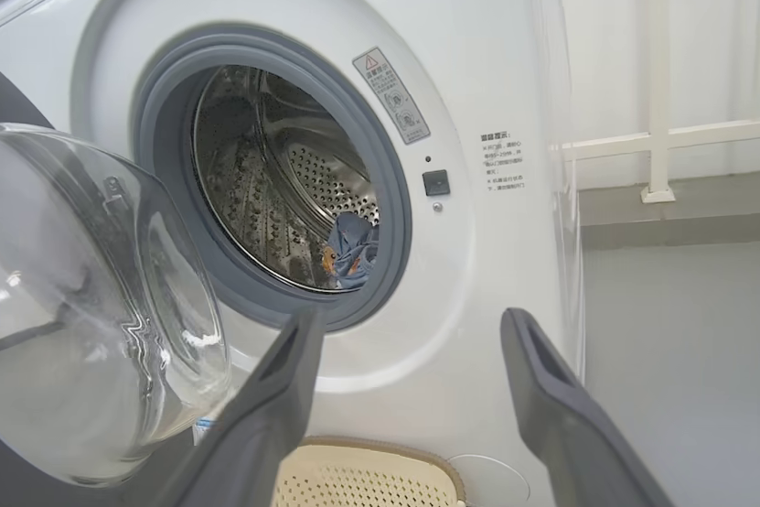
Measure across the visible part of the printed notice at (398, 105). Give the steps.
Physical span ~ 8.0 cm
Opposite edges: (365, 53), (420, 138)
Apparent span = sqrt((420 - 365)**2 + (138 - 53)**2) = 101 px
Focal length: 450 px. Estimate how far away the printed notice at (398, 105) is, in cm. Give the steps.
Distance = focal length * physical span / apparent span = 450 * 8.0 / 101 = 35.6 cm
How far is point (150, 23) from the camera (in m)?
0.402
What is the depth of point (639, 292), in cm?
88.8
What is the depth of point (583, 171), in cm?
111.7
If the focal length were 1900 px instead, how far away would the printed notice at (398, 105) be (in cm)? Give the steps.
Distance = focal length * physical span / apparent span = 1900 * 8.0 / 101 = 150.5 cm
